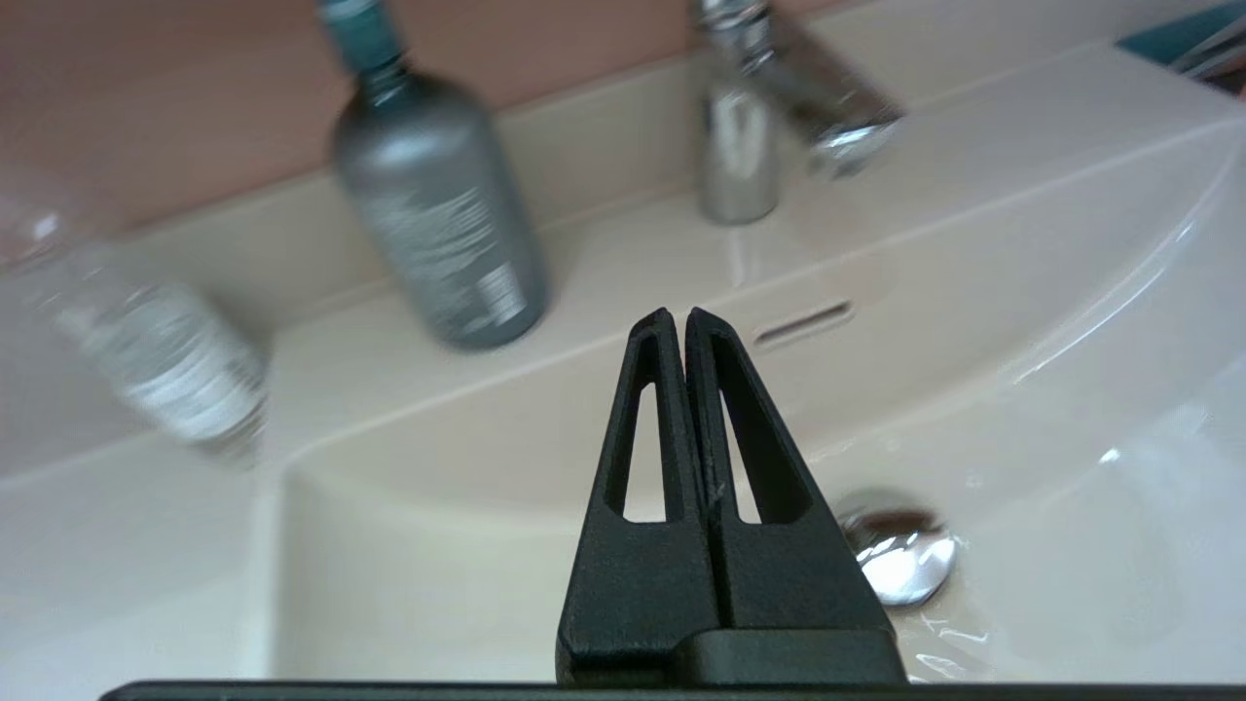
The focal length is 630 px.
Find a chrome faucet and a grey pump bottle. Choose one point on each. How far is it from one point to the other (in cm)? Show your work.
Chrome faucet: at (837, 108), depth ≈ 23.9 cm
Grey pump bottle: at (421, 166), depth ≈ 27.5 cm
Difference across the image ≈ 17.1 cm
Depth difference = 27.5 - 23.9 = 3.6 cm
Distance = √(difference across the image² + depth difference²) = √(17.1² + 3.6²) = 17.5 cm
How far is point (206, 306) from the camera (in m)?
0.364
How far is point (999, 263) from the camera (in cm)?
38.7
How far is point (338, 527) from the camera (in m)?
0.339
